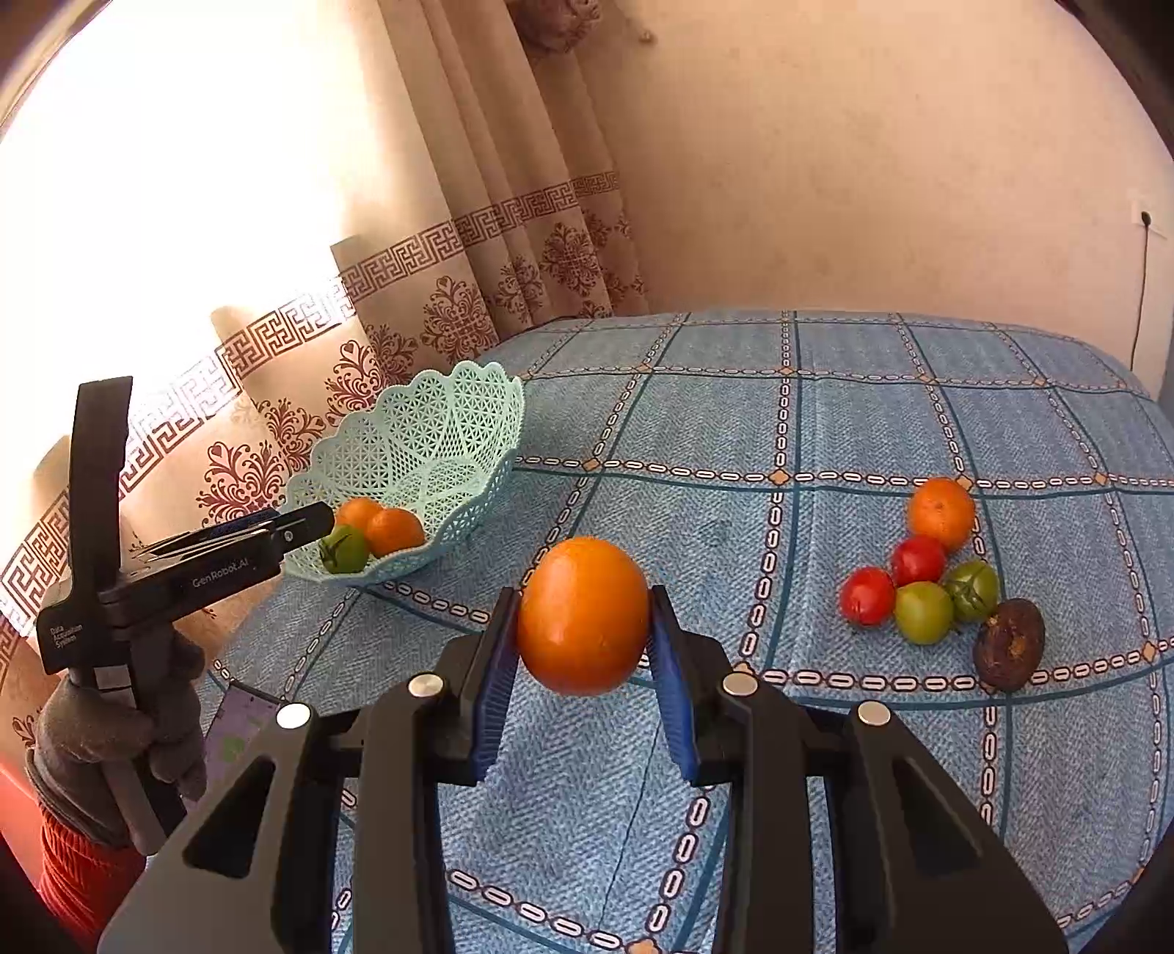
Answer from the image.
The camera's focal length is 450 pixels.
Question: In the picture, would the blue checked cloth seen at 752,455 be moved right or left to get to the light teal lattice basket seen at 434,448?
Answer: left

Question: If the small orange seen at 585,601 marks the destination, how far should the blue checked cloth seen at 752,455 travel left/right, up/down and forward/back as the camera sees it?
Answer: left: 11.0 cm, down: 4.5 cm, back: 18.2 cm

Question: Is the light teal lattice basket seen at 434,448 located up or down from the small orange seen at 585,601, as seen in the picture?
Answer: up

Question: Does the small orange seen at 585,601 measure narrower than 2 cm? Return a boolean.
Answer: false

